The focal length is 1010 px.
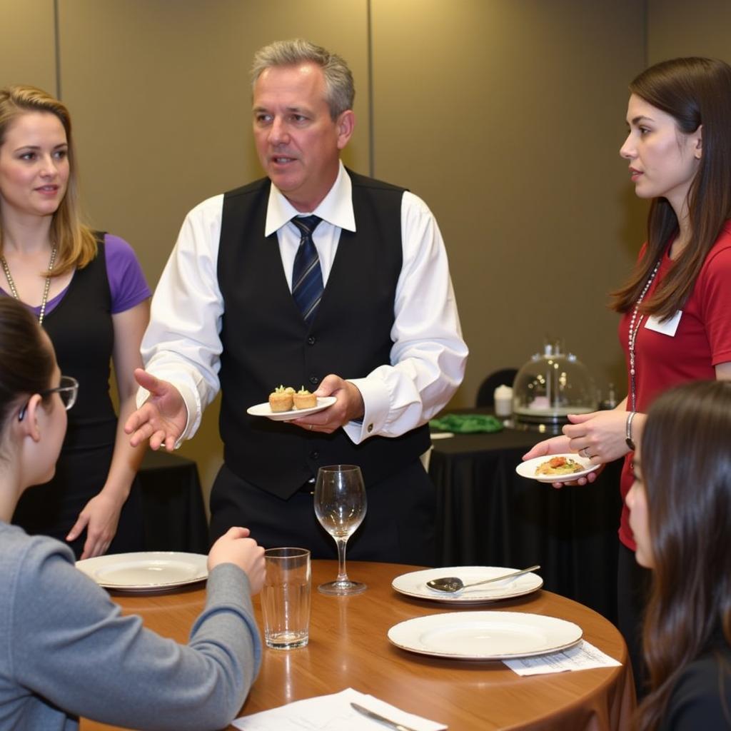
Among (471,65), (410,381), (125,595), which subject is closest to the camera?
(125,595)

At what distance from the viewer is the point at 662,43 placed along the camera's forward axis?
6141 mm

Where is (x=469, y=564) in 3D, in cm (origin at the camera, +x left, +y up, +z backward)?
(-40, -77, -391)

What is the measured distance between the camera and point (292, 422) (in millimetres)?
2367

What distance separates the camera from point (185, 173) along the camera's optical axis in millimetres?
4816

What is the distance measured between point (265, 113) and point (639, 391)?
1.13 metres

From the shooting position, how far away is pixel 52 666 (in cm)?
118

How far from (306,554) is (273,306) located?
958 millimetres

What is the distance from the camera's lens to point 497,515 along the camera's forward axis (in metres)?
3.93

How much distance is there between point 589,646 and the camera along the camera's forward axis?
1.60 metres

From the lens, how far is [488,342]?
577 cm

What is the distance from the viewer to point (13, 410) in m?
1.36

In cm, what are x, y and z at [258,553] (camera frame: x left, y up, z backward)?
(16, -29, -154)

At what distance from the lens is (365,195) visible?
2.61 metres

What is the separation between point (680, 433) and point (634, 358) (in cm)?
111

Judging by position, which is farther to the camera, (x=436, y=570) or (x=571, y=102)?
(x=571, y=102)

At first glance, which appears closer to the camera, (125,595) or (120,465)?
(125,595)

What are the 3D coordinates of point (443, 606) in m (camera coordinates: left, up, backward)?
(-0.14, -0.44, -1.83)

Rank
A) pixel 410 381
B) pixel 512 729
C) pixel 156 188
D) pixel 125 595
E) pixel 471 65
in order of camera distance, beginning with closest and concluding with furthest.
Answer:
pixel 512 729, pixel 125 595, pixel 410 381, pixel 156 188, pixel 471 65

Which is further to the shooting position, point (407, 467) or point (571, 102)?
point (571, 102)

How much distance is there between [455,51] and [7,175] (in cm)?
345

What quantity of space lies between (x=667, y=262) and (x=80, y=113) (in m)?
3.10

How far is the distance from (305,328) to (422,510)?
0.53 meters
